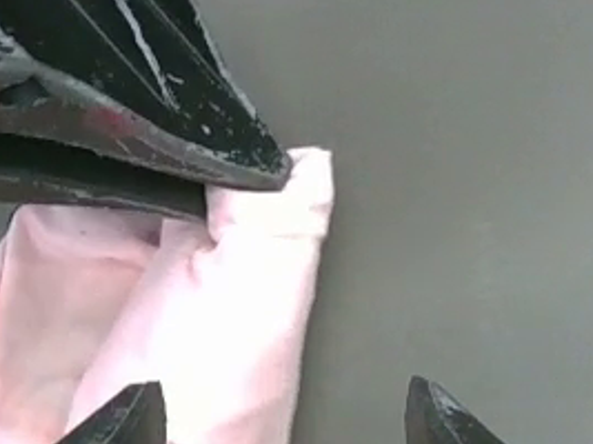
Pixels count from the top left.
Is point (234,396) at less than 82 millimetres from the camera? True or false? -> false
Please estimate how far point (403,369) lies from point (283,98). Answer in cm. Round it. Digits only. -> 8
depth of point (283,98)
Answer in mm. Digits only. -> 245
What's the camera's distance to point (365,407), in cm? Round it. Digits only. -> 21
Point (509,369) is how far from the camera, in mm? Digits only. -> 203
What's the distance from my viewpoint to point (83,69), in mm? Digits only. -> 161
